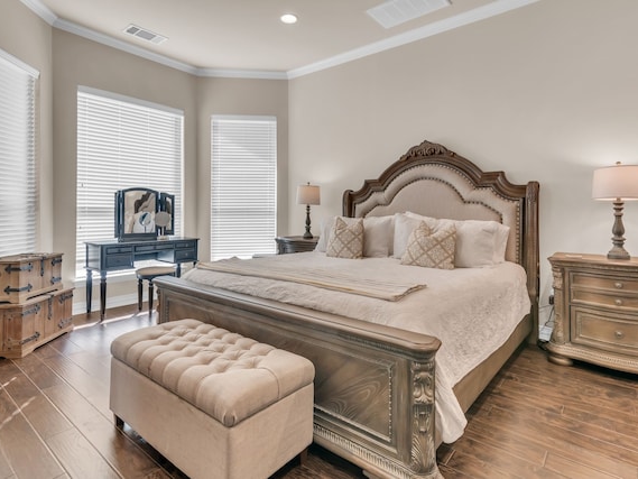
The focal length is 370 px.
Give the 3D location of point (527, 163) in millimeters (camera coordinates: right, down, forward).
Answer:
(1881, -686, 3272)

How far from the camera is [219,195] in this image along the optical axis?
5.22 meters

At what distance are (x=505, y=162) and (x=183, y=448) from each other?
3350mm

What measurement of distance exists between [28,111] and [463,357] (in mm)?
4372

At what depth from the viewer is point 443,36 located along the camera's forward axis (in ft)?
12.2

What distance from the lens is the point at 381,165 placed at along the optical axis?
4.29 meters

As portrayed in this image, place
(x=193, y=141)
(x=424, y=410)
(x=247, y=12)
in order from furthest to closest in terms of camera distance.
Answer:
1. (x=193, y=141)
2. (x=247, y=12)
3. (x=424, y=410)

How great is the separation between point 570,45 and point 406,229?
2.02m

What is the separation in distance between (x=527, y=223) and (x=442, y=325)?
203cm

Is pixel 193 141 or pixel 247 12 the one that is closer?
pixel 247 12

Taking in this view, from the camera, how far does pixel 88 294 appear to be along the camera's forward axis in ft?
13.5

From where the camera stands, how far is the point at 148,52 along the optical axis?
15.1 feet

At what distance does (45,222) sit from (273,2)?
3120 millimetres

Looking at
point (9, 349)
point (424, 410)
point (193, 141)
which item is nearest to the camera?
point (424, 410)

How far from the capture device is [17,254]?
3.53 m

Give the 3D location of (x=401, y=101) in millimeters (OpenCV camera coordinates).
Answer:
(926, -1533, 4085)

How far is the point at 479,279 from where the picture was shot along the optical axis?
2.42 m

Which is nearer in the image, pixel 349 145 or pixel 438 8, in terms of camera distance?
pixel 438 8

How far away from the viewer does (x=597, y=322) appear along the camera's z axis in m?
2.59

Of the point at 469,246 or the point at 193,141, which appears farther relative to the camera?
the point at 193,141

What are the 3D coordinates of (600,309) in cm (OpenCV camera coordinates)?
(201, 50, 257)

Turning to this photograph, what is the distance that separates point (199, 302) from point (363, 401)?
1.31m

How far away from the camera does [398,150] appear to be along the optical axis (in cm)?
413
